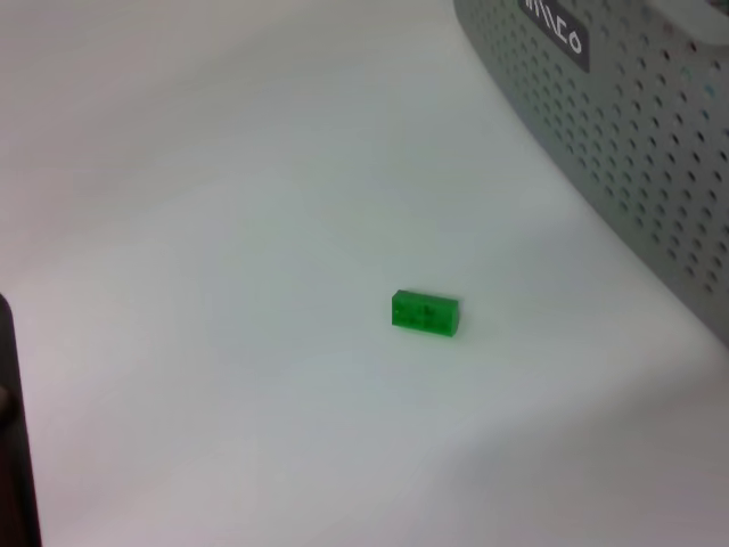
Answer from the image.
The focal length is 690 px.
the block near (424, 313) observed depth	33.4 centimetres
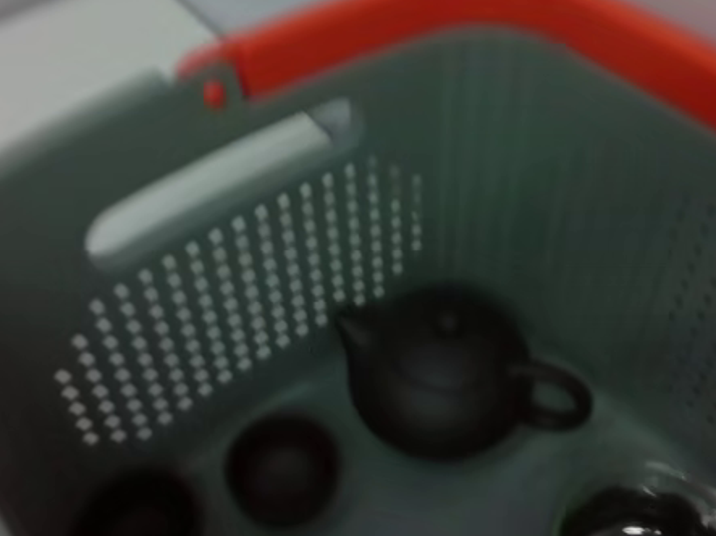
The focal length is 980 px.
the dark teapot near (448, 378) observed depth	41.5 centimetres
